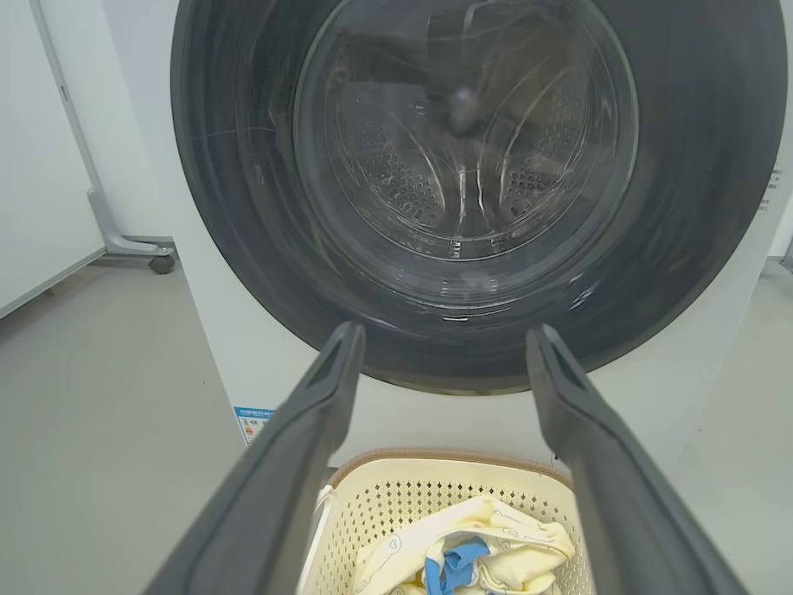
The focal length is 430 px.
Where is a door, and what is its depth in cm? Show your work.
Location: (237, 188)
Edge pixels: (188, 184), (764, 184)
Size in pixels = 764 - 188 = 576 px
True size ≈ 46.0 cm
Depth = focal length · true size / size in pixels = 430 · 46.0 / 576 = 34.3 cm
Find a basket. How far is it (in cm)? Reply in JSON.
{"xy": [375, 508], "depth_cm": 48.6}
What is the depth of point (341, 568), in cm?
43.9
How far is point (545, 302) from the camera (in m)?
0.412
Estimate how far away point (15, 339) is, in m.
0.857
